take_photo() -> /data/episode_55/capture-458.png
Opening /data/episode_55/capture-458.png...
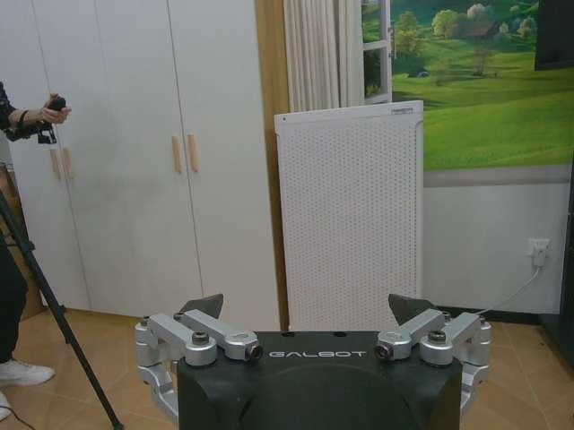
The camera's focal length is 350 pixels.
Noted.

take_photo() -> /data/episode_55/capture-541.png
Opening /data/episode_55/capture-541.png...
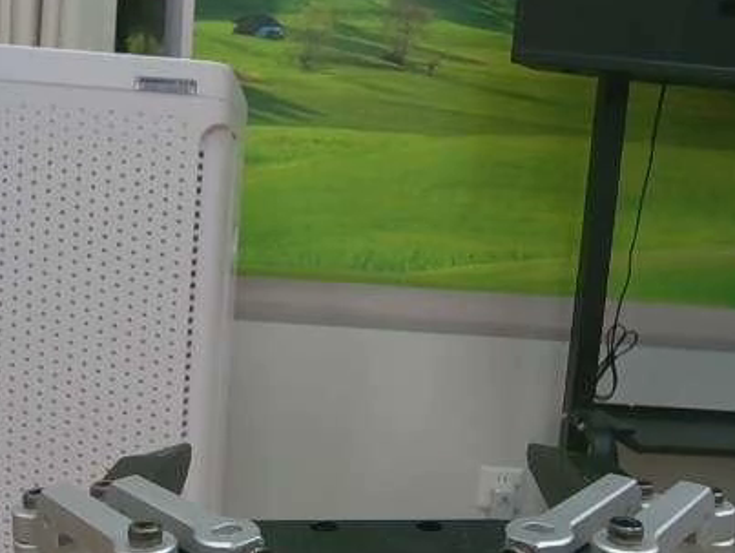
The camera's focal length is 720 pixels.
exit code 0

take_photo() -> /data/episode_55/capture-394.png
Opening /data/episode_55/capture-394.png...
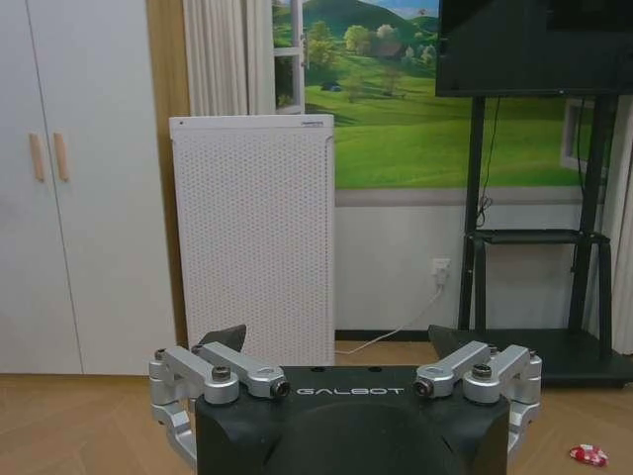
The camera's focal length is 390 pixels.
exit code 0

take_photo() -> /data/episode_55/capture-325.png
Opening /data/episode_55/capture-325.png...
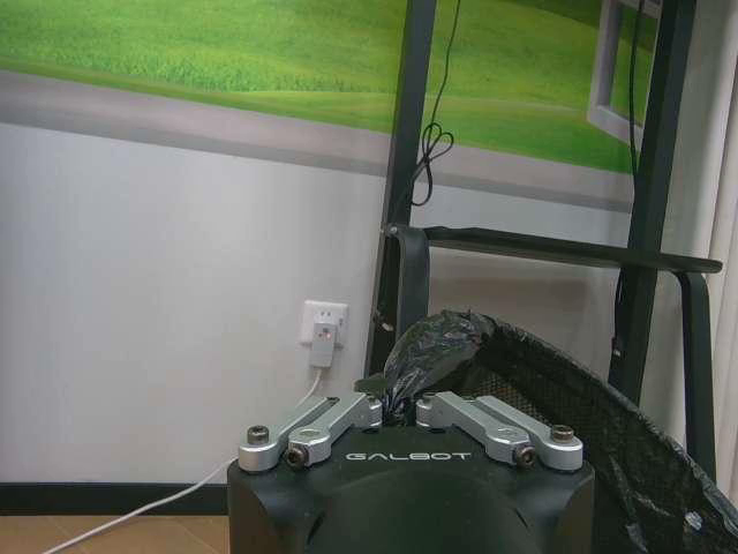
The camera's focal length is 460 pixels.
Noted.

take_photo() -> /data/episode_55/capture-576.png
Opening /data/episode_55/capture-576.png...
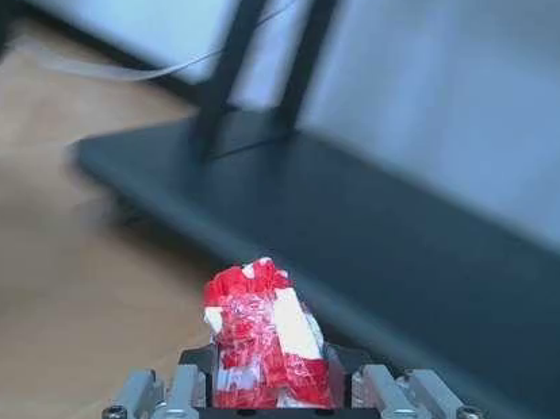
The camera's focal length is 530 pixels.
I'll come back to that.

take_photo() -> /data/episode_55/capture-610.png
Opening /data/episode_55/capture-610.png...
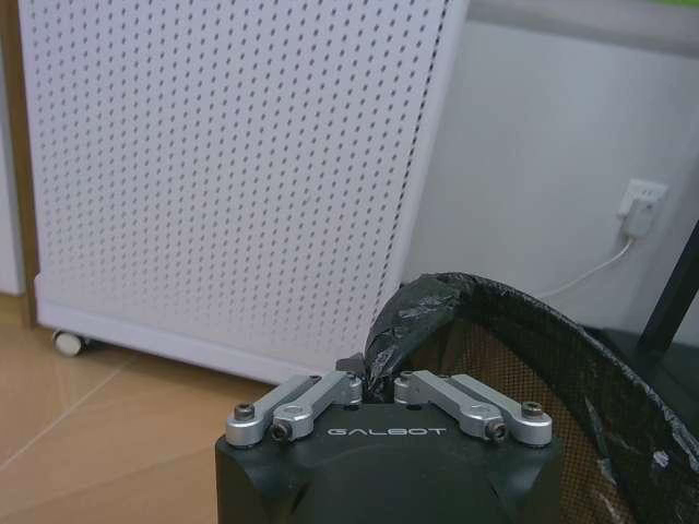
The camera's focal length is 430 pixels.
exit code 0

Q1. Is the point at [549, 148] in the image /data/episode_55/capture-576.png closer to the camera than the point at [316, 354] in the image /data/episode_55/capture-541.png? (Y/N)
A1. Y

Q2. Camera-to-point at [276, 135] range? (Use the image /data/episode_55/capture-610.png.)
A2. About 0.54 m

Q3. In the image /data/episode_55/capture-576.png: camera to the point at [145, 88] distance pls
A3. About 1.12 m

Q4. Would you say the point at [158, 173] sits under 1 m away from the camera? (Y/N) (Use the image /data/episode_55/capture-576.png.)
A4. Y

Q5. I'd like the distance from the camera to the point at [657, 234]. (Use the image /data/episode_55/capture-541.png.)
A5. About 1.42 m

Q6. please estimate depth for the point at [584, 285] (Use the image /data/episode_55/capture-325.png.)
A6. About 1.00 m

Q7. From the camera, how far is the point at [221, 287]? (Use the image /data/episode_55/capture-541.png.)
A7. About 0.90 m

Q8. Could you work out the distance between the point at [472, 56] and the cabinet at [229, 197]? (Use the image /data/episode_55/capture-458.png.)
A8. About 1.27 m

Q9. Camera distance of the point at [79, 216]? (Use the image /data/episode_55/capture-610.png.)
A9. About 0.63 m

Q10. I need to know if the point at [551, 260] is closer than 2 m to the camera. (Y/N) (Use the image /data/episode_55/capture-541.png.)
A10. Y

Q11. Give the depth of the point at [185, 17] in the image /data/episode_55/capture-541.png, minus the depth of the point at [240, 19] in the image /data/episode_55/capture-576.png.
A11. 0.71 m

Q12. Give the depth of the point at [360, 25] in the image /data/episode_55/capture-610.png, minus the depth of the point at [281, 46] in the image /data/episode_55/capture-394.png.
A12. -1.25 m

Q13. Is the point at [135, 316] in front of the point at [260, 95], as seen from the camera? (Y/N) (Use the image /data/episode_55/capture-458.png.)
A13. N

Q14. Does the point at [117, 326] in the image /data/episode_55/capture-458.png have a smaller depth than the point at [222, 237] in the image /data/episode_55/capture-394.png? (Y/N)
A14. N

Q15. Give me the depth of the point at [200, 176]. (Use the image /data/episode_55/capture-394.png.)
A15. About 1.35 m

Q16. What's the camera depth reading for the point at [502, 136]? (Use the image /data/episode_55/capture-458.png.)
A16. About 1.60 m

